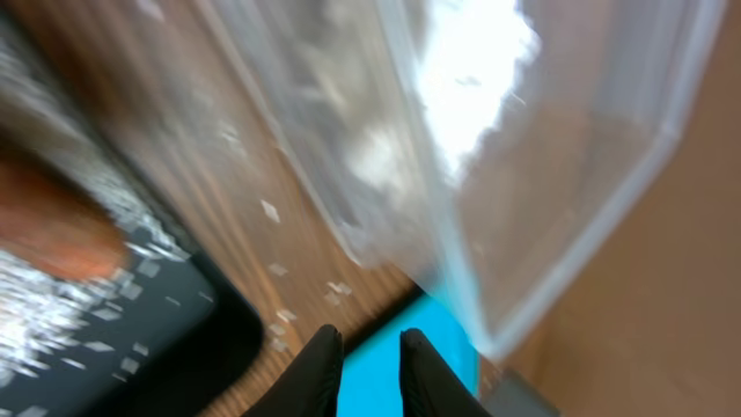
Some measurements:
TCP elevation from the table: 0.11 metres.
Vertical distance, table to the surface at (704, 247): 0.15 metres.
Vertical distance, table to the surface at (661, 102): 0.10 metres.
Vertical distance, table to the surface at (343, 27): 0.03 metres.
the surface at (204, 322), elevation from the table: 0.00 metres.
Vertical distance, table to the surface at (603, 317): 0.08 metres.
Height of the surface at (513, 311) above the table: 0.10 metres.
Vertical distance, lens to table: 0.16 metres.
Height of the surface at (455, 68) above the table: 0.03 metres.
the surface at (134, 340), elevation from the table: 0.00 metres.
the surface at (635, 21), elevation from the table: 0.08 metres.
